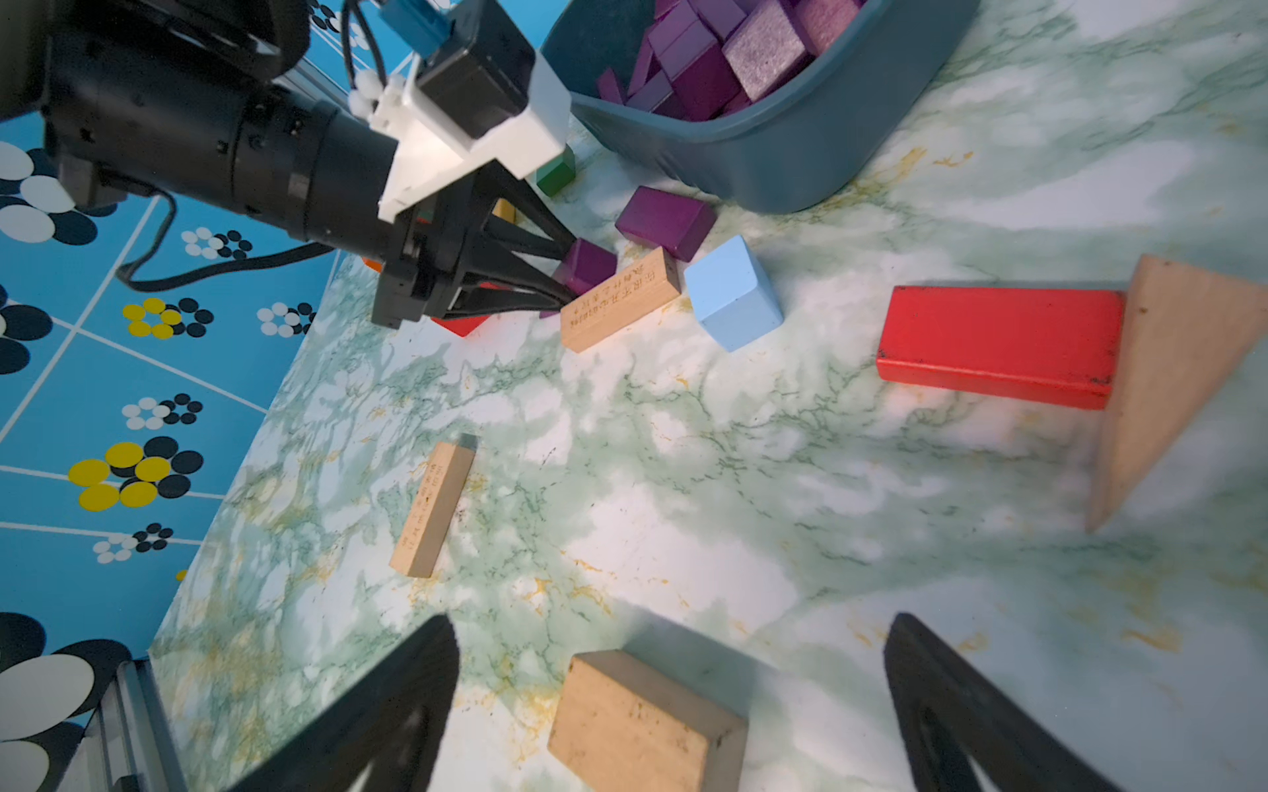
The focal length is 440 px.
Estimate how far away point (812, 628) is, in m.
0.148
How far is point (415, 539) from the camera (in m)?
0.258
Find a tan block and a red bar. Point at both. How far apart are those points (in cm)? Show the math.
Tan block: at (640, 735), depth ≈ 13.5 cm
Red bar: at (1027, 344), depth ≈ 13.2 cm
Offset in the image plane ≈ 16.0 cm
Depth offset = 13.5 - 13.2 = 0.3 cm
Straight-line distance = √(offset in the image plane² + depth offset²) = √(16.0² + 0.3²) = 16.0 cm
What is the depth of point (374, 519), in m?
0.314
